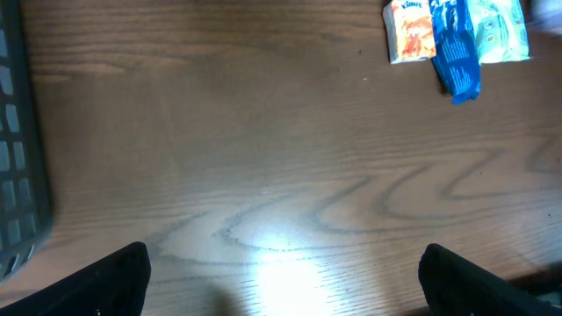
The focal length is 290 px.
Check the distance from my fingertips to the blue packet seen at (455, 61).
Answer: roughly 0.388 metres
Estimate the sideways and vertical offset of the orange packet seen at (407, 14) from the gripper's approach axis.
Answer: right: 0.155 metres / up: 0.079 metres
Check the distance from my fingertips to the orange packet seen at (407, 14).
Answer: roughly 0.369 metres
